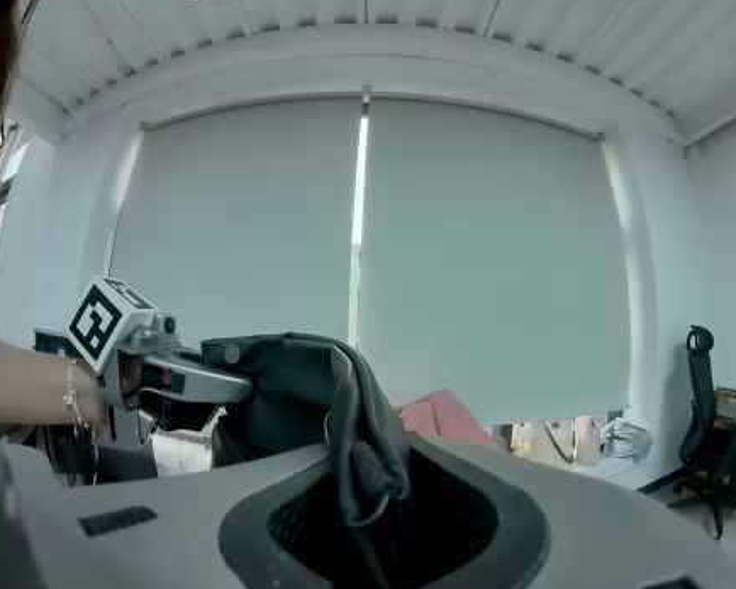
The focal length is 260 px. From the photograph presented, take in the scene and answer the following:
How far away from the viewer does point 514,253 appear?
1.26 metres

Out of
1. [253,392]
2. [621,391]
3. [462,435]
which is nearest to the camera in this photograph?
[253,392]

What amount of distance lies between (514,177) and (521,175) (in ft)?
0.18

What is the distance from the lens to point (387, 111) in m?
1.39

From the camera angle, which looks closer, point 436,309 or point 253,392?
point 253,392

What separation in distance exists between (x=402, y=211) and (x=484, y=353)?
856 millimetres

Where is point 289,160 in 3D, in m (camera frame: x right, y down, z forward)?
(-0.462, -0.772, 1.376)

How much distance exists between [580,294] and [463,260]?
0.77 metres

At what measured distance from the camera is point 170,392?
0.633 feet

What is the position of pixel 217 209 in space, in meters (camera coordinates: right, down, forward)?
(-0.876, -0.494, 1.364)

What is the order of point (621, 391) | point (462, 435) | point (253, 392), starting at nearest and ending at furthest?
point (253, 392) → point (462, 435) → point (621, 391)

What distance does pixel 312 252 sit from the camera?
4.272ft

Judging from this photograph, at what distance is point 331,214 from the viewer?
1321mm

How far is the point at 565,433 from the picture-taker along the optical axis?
1.08 metres

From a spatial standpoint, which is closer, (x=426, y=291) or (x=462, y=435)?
(x=462, y=435)

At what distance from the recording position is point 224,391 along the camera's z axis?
211mm

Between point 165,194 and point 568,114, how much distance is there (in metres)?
2.76

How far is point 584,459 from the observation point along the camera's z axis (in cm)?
94.1

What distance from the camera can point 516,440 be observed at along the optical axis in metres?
1.11

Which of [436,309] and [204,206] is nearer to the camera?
[436,309]

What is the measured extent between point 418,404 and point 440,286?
1.948 feet

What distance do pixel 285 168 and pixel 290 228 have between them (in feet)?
1.23

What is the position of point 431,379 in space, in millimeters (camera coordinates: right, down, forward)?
(313, 423, 1205)
